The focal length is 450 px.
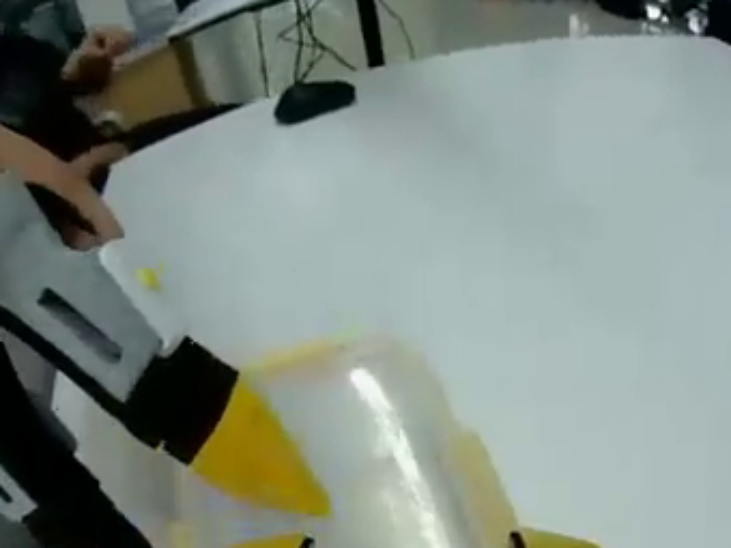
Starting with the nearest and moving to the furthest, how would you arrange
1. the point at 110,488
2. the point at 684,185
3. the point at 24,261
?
the point at 24,261 < the point at 110,488 < the point at 684,185

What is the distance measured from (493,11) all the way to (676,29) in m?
1.77

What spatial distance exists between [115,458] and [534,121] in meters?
0.47

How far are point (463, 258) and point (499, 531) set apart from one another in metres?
0.18

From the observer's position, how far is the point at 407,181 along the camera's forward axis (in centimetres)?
38.3

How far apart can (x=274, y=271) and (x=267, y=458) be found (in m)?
0.23

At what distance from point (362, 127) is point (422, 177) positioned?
127 mm

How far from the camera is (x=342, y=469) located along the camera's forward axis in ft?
0.70

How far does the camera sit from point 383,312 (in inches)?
11.11

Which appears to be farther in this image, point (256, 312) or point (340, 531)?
point (256, 312)

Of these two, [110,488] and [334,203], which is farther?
[334,203]

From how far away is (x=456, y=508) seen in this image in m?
0.19

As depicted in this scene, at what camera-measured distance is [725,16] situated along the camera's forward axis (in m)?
2.43

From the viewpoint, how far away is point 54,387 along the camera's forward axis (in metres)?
0.29

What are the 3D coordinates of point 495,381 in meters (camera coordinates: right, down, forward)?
(0.070, 0.058, 0.233)

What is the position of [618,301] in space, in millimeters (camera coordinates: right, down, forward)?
(158, 15, 254)

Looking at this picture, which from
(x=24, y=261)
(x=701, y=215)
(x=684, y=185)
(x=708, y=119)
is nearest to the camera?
(x=24, y=261)

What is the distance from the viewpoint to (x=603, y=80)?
1.669ft

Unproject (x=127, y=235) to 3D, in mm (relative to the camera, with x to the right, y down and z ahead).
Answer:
(-242, -44, 419)

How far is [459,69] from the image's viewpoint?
0.57 m

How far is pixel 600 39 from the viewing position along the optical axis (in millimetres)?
651

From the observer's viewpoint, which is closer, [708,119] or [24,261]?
[24,261]

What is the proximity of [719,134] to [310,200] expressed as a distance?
46.1cm
